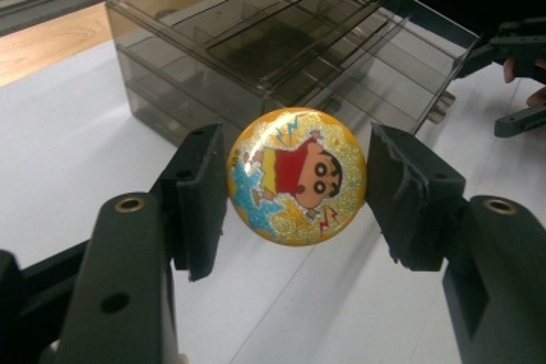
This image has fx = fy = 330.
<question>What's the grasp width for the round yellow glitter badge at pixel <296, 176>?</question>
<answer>Approximately 39 millimetres.</answer>
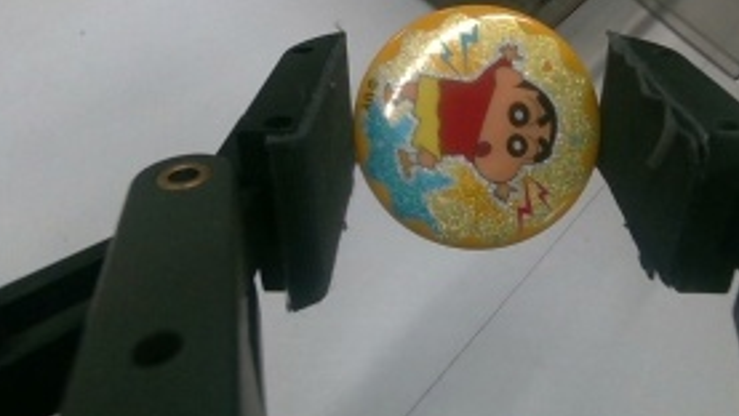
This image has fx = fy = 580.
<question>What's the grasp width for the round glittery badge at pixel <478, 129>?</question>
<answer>Approximately 39 millimetres.</answer>
